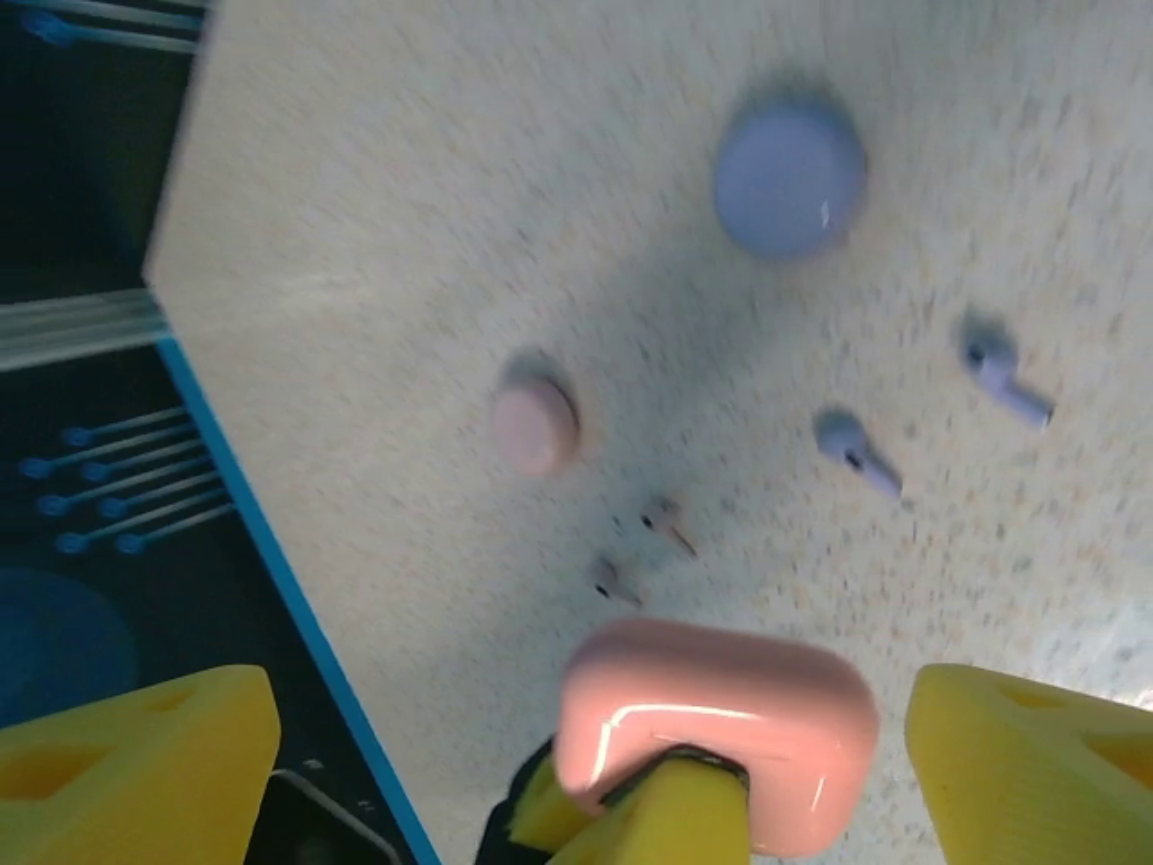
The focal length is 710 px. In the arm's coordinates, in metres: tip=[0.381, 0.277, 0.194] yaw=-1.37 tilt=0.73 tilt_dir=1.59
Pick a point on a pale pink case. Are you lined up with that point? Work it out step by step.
Pale pink case: pixel (779, 707)
Where the gripper would land if it went straight down: (971, 401)
Offset right in the picture ≈ 0.009 m, ignoring height (the point only appears left of the landing spot because of the viewpoint)
Offset up in the picture ≈ -0.020 m
Picture right, in the arm's axes = (cos(yaw), sin(yaw)) = (cos(-1.37), sin(-1.37)) = (0.199, -0.980)
Picture up, in the arm's axes = (-sin(yaw), cos(yaw)) = (0.980, 0.199)
Move = offset right × picture right + offset up × picture up = 0.009 × (0.199, -0.980) + (-0.020) × (0.980, 0.199) = (-0.018, -0.013) m
New position = tip + move = (0.381, 0.277) + (-0.018, -0.013) = (0.363, 0.264) m
Length of the move = √((-0.018)² + (-0.013)²) = 0.022 m
Lined up (within 0.02 m)? 0.022 ≥ 0.02, so no
